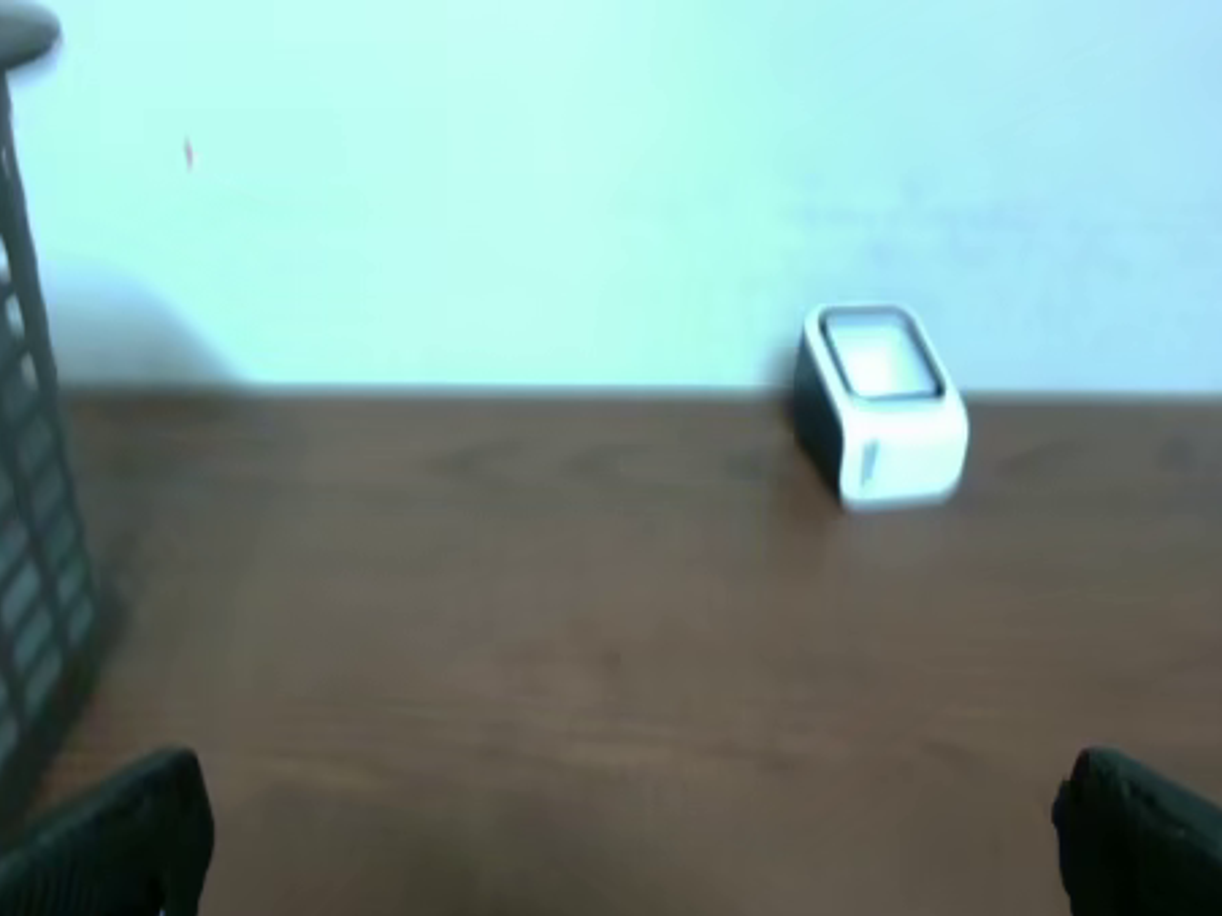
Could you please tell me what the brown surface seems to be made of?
It seems to be made of wood.
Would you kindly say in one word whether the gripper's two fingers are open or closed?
Open
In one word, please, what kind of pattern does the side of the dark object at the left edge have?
Grid
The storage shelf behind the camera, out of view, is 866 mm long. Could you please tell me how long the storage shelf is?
866 mm long
i wonder if the item at x=879, y=407 is wider than 6cm
yes
